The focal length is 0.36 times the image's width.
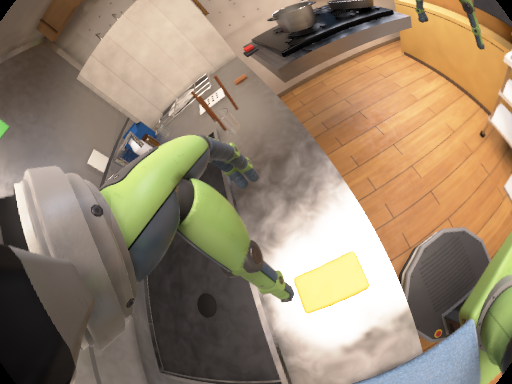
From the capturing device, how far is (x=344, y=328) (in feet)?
0.834

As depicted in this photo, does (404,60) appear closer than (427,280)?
No

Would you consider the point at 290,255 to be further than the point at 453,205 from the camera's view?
No

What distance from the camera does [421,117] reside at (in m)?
1.073

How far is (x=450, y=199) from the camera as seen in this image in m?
0.777

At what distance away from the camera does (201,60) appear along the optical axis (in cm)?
102.7

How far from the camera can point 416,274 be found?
2.005 ft

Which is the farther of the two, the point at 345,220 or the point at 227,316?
the point at 227,316

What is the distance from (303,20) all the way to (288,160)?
0.780m

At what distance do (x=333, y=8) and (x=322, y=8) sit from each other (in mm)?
171

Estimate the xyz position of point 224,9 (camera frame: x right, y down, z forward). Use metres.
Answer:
(-0.288, -1.667, 1.087)

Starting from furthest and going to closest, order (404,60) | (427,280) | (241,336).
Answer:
(404,60) > (427,280) > (241,336)

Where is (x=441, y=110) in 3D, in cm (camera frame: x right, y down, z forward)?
(170.5, -74.9, 96.3)

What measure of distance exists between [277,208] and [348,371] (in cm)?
40.6

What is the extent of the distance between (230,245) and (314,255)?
309mm

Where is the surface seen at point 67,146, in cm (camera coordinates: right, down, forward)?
(-99.8, -24.1, 59.4)

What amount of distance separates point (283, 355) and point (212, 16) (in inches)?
85.45

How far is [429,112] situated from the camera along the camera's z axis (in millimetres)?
1035

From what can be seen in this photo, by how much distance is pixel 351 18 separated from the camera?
56.4cm

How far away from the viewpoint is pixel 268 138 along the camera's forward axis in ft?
1.806

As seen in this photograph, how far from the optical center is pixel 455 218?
71.6 cm

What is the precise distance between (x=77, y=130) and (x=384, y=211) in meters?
2.008

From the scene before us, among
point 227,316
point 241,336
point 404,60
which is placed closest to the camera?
point 241,336
